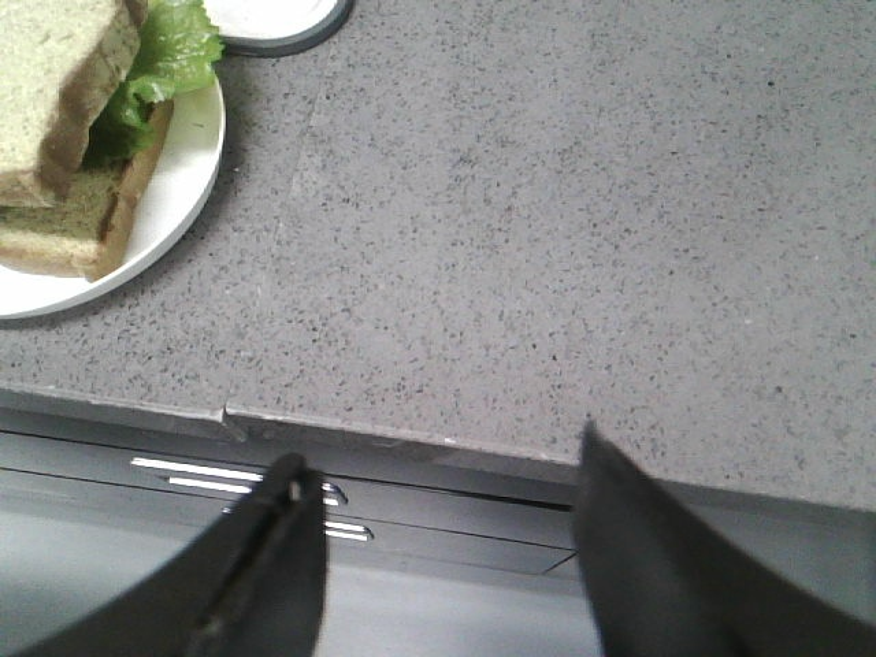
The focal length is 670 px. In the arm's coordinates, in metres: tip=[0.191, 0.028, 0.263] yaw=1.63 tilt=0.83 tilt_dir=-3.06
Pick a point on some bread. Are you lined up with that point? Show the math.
Bread: pixel (69, 48)
Spot straight below the gripper: (462, 586)
Gap right in the image ≈ -0.153 m
Gap up in the image ≈ 0.202 m
Image right, in the arm's axes = (cos(yaw), sin(yaw)) = (cos(1.63), sin(1.63)) = (-0.059, 0.998)
Image up, in the arm's axes = (-sin(yaw), cos(yaw)) = (-0.998, -0.059)
Move = gap right × image right + gap up × image up = -0.153 × (-0.059, 0.998) + 0.202 × (-0.998, -0.059) = (-0.193, -0.165) m
Target = tip + move = (0.191, 0.028) + (-0.193, -0.165) = (-0.002, -0.137) m
Length of the move = √((-0.193)² + (-0.165)²) = 0.254 m
Lined up (within 0.02 m)? 0.254 ≥ 0.02, so no
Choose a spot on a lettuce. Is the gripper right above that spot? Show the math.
Lettuce: pixel (181, 47)
Spot straight below the gripper: (462, 586)
Gap right in the image ≈ -0.122 m
Gap up in the image ≈ 0.234 m
Image right, in the arm's axes = (cos(yaw), sin(yaw)) = (cos(1.63), sin(1.63)) = (-0.059, 0.998)
Image up, in the arm's axes = (-sin(yaw), cos(yaw)) = (-0.998, -0.059)
Move = gap right × image right + gap up × image up = -0.122 × (-0.059, 0.998) + 0.234 × (-0.998, -0.059) = (-0.226, -0.136) m
Target = tip + move = (0.191, 0.028) + (-0.226, -0.136) = (-0.035, -0.108) m
Length of the move = √((-0.226)² + (-0.136)²) = 0.264 m
Lined up (within 0.02 m)? 0.264 ≥ 0.02, so no
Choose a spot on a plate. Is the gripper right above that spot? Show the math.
Plate: pixel (174, 197)
Spot straight below the gripper: (462, 586)
Gap right in the image ≈ -0.131 m
Gap up in the image ≈ 0.174 m
Image right, in the arm's axes = (cos(yaw), sin(yaw)) = (cos(1.63), sin(1.63)) = (-0.059, 0.998)
Image up, in the arm's axes = (-sin(yaw), cos(yaw)) = (-0.998, -0.059)
Move = gap right × image right + gap up × image up = -0.131 × (-0.059, 0.998) + 0.174 × (-0.998, -0.059) = (-0.166, -0.141) m
Target = tip + move = (0.191, 0.028) + (-0.166, -0.141) = (0.025, -0.113) m
Length of the move = √((-0.166)² + (-0.141)²) = 0.218 m
Lined up (within 0.02 m)? 0.218 ≥ 0.02, so no
